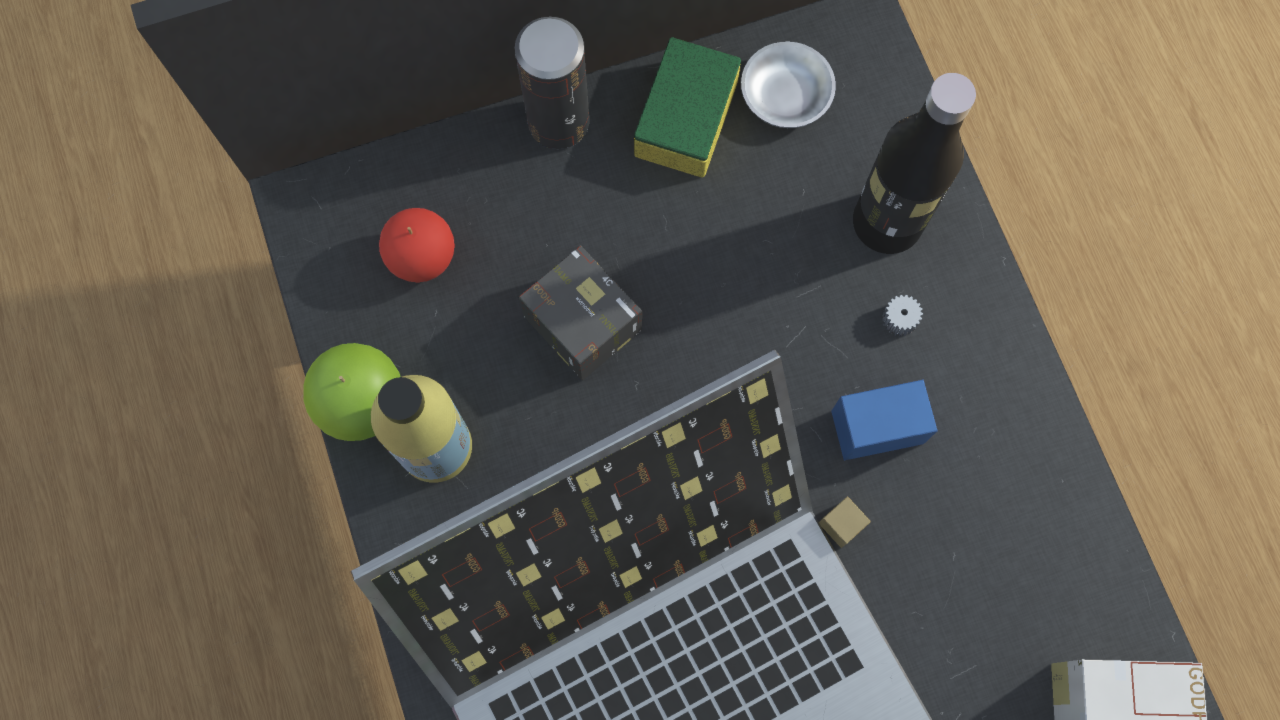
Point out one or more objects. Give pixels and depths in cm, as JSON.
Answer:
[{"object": "sponge", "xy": [686, 107], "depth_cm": 106.9}, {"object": "bowl", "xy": [788, 84], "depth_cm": 111.5}]

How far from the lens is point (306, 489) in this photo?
164.0 cm

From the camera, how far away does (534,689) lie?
0.971 meters

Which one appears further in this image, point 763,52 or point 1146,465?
point 1146,465

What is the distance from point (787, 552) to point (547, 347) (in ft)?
0.837

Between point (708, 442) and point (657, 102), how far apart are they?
0.327 m

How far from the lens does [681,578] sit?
0.990 m

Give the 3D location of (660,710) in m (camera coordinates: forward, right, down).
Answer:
(0.967, 0.015, 0.264)

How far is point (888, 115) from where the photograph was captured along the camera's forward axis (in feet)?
3.648

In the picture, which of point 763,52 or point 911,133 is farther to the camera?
point 763,52

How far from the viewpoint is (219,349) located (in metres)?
1.689

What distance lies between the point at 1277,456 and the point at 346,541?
47.13 inches

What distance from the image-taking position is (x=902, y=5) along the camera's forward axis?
1.828m

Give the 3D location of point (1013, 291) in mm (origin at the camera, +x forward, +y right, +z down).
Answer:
(1069, 311, -57)

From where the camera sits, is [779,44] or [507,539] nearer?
[507,539]

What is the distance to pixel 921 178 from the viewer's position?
0.936 m

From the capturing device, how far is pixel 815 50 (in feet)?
3.624

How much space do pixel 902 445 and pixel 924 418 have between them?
1.53 inches
